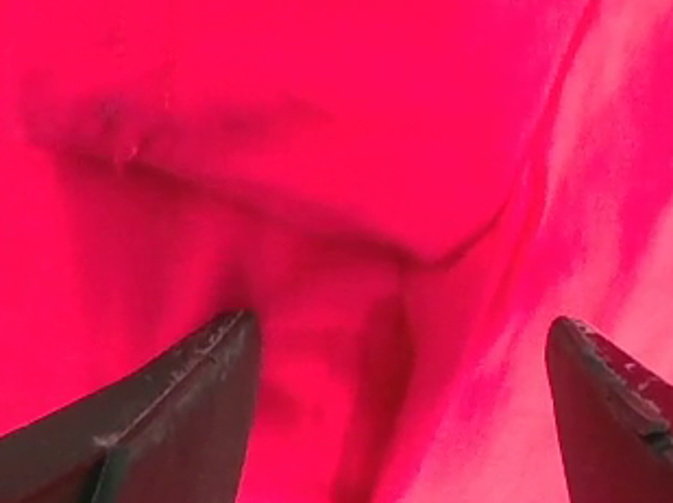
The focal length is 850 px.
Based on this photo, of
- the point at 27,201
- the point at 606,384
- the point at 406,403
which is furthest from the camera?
the point at 406,403

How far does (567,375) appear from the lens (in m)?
0.132

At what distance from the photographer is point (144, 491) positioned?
0.092 metres

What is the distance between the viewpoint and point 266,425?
15.6 cm

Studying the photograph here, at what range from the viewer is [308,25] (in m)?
0.132

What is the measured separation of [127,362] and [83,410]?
0.158 ft

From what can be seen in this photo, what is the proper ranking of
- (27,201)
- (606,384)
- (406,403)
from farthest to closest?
(406,403)
(27,201)
(606,384)

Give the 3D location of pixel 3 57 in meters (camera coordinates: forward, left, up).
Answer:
(0.128, 0.049, 0.029)

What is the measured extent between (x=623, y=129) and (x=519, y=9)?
0.109 ft

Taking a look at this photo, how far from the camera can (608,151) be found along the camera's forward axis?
0.506ft

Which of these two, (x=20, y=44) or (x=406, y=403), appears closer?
(x=20, y=44)

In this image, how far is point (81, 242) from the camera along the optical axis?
141 millimetres

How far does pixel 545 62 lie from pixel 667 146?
34mm

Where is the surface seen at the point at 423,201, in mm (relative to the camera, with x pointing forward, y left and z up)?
(144, -15, 9)

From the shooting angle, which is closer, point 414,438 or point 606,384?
point 606,384

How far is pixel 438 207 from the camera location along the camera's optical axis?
0.146 metres

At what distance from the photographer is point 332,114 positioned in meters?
0.136

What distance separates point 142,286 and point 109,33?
4.2cm

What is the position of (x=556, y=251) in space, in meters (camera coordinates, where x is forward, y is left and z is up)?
(0.157, -0.041, 0.000)

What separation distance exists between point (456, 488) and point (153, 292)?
7.1cm

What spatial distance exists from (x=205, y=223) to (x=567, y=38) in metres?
0.069

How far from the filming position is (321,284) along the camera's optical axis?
152mm

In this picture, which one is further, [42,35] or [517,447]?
[517,447]
